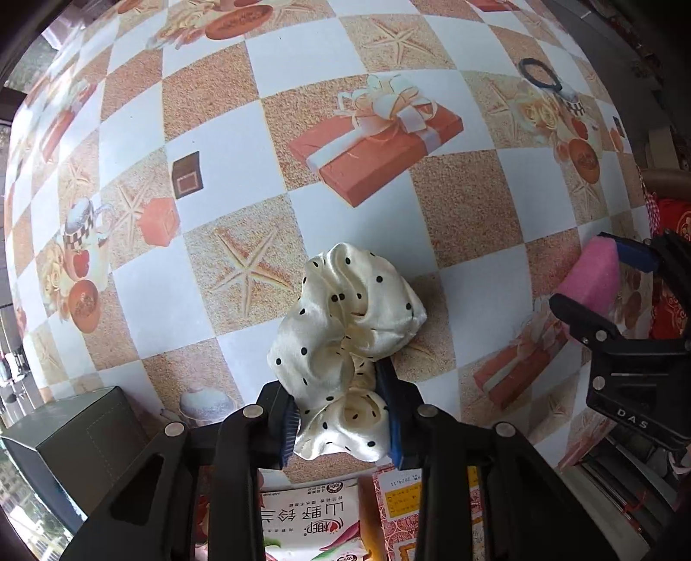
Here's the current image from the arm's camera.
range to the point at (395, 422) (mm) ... 75
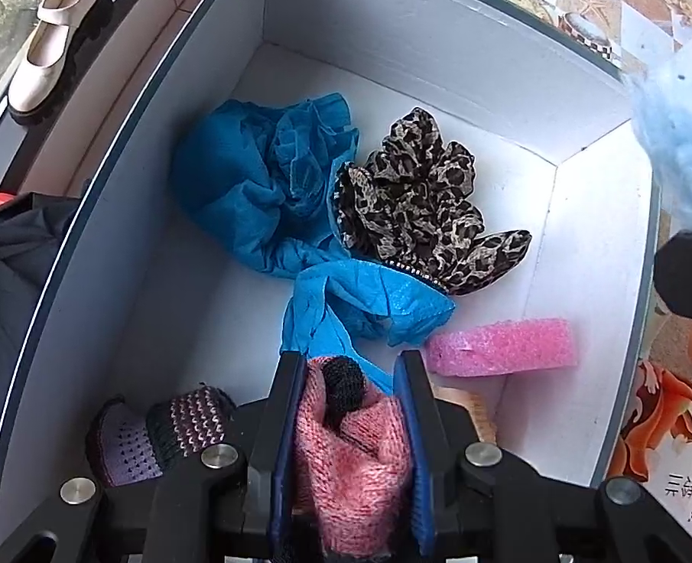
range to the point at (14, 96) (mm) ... 518
